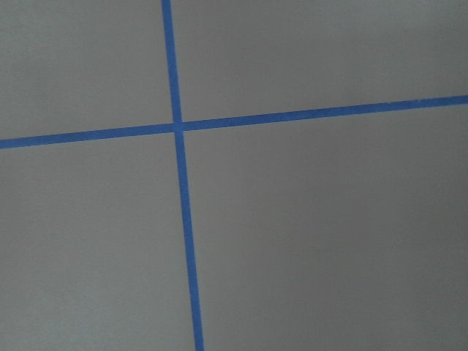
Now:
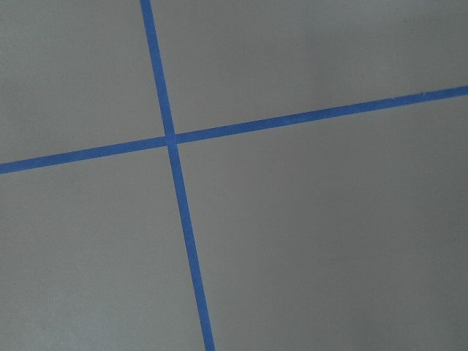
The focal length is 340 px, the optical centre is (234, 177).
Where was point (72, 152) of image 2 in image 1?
[87, 131]
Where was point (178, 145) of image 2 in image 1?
[184, 133]
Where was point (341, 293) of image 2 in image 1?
[328, 284]
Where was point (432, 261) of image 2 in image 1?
[418, 261]
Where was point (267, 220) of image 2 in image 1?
[261, 208]
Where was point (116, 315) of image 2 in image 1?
[114, 286]
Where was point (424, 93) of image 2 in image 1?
[419, 101]
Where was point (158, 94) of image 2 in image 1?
[169, 84]
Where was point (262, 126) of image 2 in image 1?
[263, 121]
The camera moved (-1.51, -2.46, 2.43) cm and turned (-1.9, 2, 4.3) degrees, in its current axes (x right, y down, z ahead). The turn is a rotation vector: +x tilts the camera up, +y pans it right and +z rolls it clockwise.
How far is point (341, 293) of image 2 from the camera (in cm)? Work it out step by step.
Match in image 1: (328, 284)
Lens distortion: small
With the camera's turn undone = (328, 284) rotated by (1.9, -2, -4.3) degrees = (322, 264)
Shift in y = 264 - 293 = -29 px
Pixels from centre = 264 - 177 = 87 px
Depth = (focal length * move down - pixels from centre * move ahead) / shift = (340 * (-2.46) - 87 * 2.43) / (-29) = (-836.4 - 211.41) / (-29) = -1047.81 / (-29) = 36.1 cm
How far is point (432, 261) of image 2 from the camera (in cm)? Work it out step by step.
Match in image 1: (418, 261)
Lens distortion: small
With the camera's turn undone = (418, 261) rotated by (1.9, -2, -4.3) degrees = (407, 235)
Shift in y = 235 - 261 = -26 px
Pixels from centre = 235 - 177 = 58 px
Depth = (focal length * move down - pixels from centre * move ahead) / shift = (340 * (-2.46) - 58 * 2.43) / (-26) = (-836.4 - 140.94) / (-26) = -977.34 / (-26) = 37.6 cm
